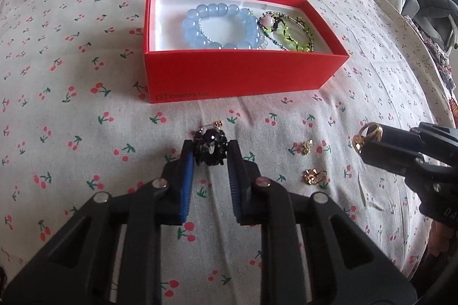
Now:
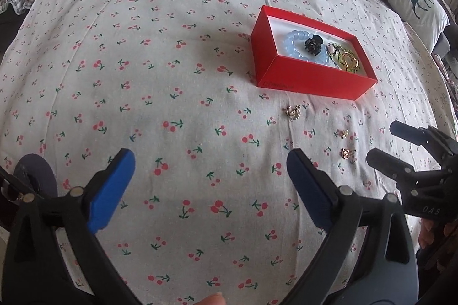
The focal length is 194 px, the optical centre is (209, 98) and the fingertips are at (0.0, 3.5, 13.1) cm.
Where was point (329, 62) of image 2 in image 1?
[264, 43]
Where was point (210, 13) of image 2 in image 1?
[101, 12]
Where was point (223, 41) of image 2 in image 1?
[107, 46]
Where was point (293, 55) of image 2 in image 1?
[194, 43]
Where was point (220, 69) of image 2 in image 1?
[95, 88]
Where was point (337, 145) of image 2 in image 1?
[296, 167]
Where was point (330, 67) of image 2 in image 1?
[263, 50]
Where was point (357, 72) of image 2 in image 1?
[314, 50]
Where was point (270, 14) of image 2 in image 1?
out of view
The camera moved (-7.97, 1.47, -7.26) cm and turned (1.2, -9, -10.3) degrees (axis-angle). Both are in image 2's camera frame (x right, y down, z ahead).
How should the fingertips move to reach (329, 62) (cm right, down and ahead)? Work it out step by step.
In image 1: (264, 43)
Lens distortion: too large to triangulate
Estimated depth ≈ 21.3 cm
Right of the camera ≈ 15.6 cm
Down from the camera ≈ -4.6 cm
Offset = (right, down, depth) - fingertips = (15.6, -4.6, 21.3) - (0.0, 3.5, 13.1) = (15.6, -8.1, 8.2) cm
Is that point where the fingertips would close? no
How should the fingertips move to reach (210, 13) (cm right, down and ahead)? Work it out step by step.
In image 1: (101, 12)
Lens distortion: too large to triangulate
Estimated depth ≈ 28.1 cm
Right of the camera ≈ 0.2 cm
Down from the camera ≈ -13.3 cm
Offset = (right, down, depth) - fingertips = (0.2, -13.3, 28.1) - (0.0, 3.5, 13.1) = (0.2, -16.8, 15.0) cm
Is that point where the fingertips would close? no
